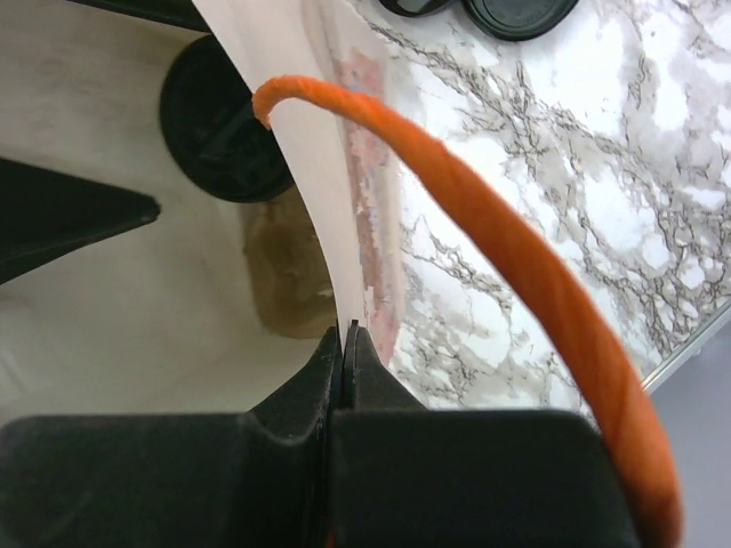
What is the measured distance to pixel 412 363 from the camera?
427mm

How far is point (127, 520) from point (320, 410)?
52mm

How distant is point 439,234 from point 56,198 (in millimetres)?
294

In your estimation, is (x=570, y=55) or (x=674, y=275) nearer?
(x=570, y=55)

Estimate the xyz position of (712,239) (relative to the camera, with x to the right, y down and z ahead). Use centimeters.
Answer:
(31.4, -3.4, 40.5)

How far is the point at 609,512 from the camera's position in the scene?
2.9cm

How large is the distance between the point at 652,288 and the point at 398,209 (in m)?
0.25

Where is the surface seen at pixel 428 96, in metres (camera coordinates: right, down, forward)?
(0.051, -0.152, 0.377)

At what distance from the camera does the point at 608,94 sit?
378 mm

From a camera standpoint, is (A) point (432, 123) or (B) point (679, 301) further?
(B) point (679, 301)

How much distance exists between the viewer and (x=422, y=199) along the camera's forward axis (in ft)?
1.29

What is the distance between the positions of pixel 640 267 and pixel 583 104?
0.516 ft

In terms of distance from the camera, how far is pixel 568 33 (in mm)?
367

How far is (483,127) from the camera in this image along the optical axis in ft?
1.25

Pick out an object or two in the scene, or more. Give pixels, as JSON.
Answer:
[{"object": "orange bag handle", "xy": [503, 263]}]

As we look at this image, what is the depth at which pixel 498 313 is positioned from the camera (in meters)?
0.42

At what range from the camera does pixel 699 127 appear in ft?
1.26

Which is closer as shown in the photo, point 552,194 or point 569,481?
point 569,481
